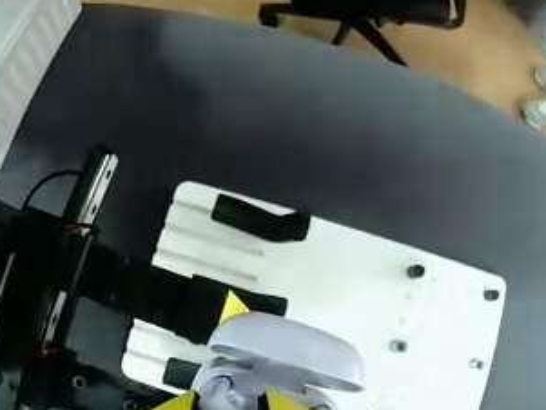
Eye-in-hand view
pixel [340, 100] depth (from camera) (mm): 340
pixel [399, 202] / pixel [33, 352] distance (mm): 289
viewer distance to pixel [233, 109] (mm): 328
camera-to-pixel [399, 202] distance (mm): 317
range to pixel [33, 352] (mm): 108
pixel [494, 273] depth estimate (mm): 308
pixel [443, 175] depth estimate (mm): 329
